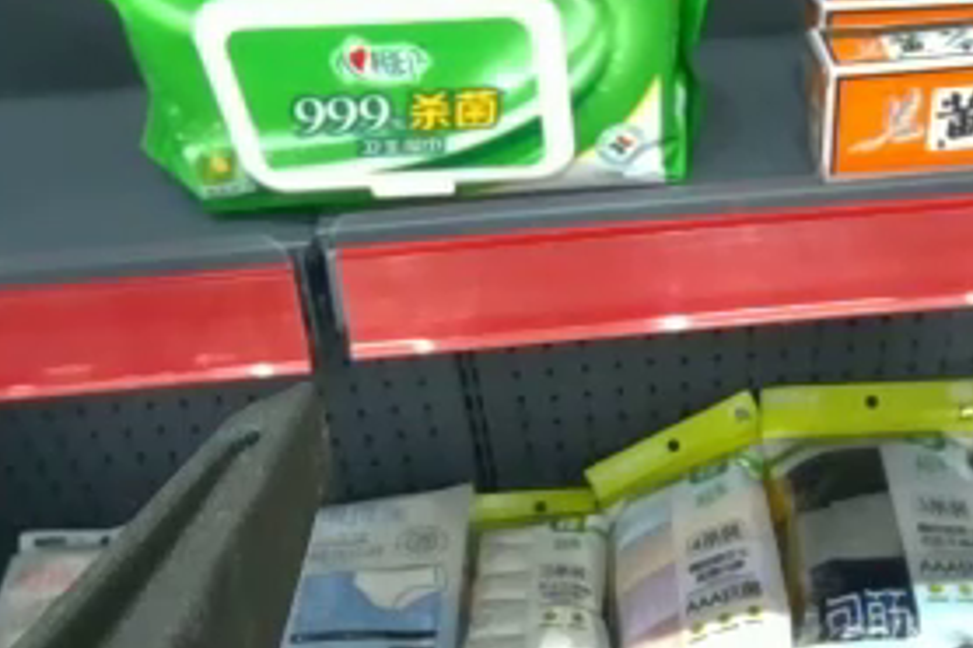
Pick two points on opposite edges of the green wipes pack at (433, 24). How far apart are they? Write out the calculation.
True size: about 18.4 cm
Edges: (130, 43), (703, 8)
Apparent size = sqrt((703 - 130)^2 + (43 - 8)^2) = 574 px
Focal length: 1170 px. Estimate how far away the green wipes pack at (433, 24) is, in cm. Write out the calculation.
Depth = focal length * true size / apparent size = 1170 * 18.4 / 574 = 37.5 cm
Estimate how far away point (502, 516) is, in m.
0.848
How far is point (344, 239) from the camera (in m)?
0.417
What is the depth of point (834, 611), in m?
0.689
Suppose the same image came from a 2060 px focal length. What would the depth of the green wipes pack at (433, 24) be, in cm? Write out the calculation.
Depth = focal length * true size / apparent size = 2060 * 18.4 / 574 = 66.0 cm
